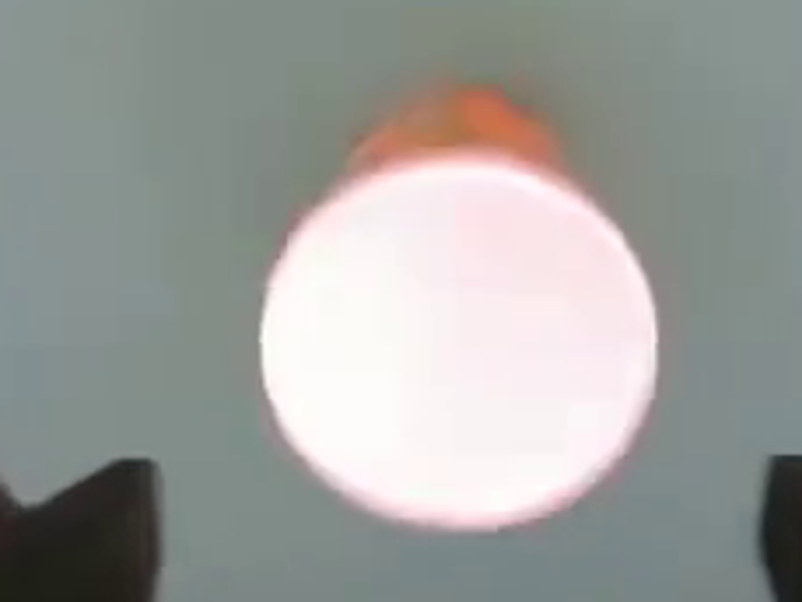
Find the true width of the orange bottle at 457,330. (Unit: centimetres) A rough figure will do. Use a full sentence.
The real width of the orange bottle at 457,330 is roughly 4 cm.
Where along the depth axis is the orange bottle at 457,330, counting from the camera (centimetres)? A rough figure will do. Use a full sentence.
The distance between the lens and the orange bottle at 457,330 is 12 cm.
